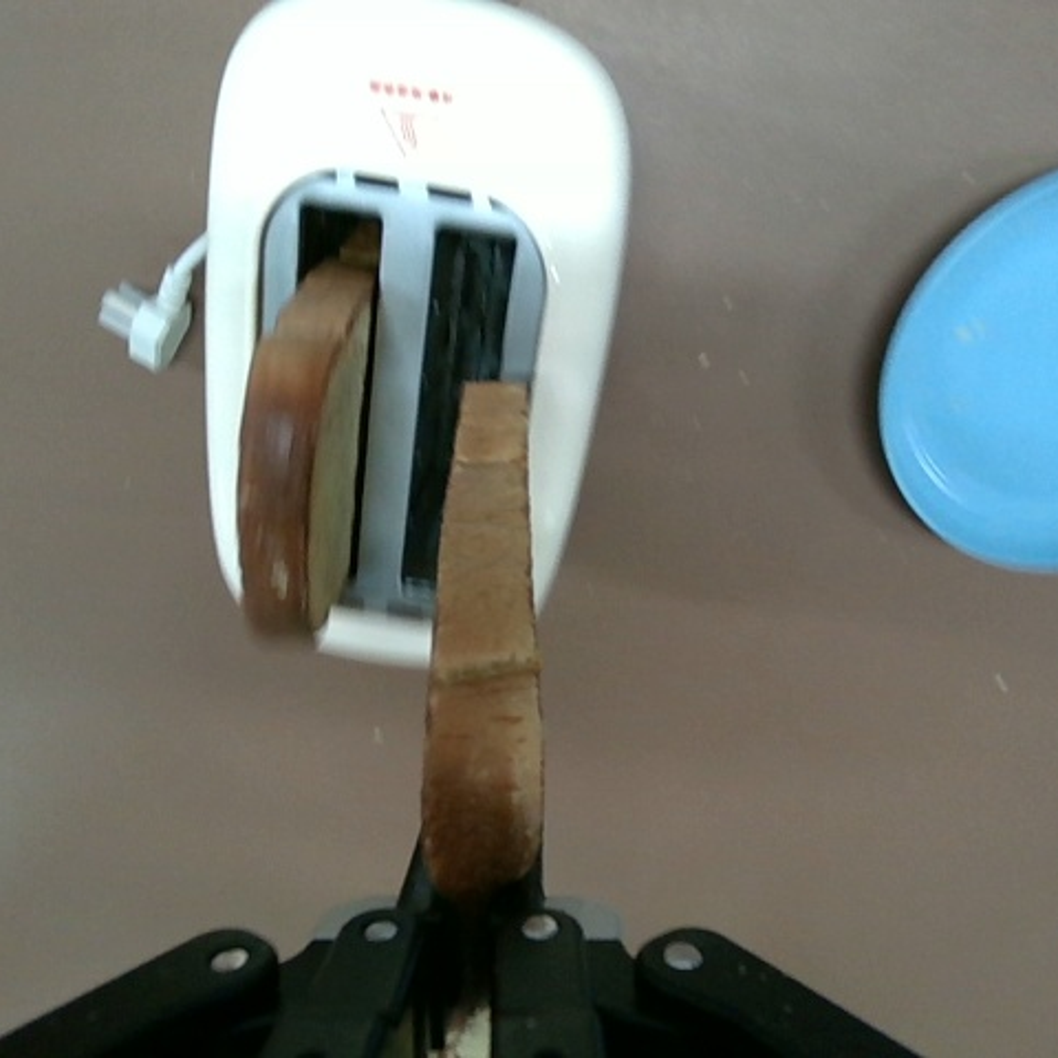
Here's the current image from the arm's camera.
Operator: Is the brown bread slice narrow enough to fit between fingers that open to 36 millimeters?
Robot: yep
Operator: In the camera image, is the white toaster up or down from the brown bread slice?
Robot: up
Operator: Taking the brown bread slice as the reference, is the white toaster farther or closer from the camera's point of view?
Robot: farther
